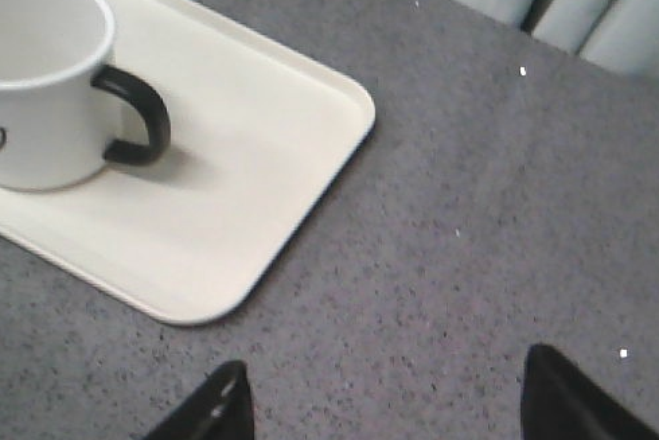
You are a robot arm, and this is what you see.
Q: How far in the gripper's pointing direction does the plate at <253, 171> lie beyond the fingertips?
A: around 0.298 m
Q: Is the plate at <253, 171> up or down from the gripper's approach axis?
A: down
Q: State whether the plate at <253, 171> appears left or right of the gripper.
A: left
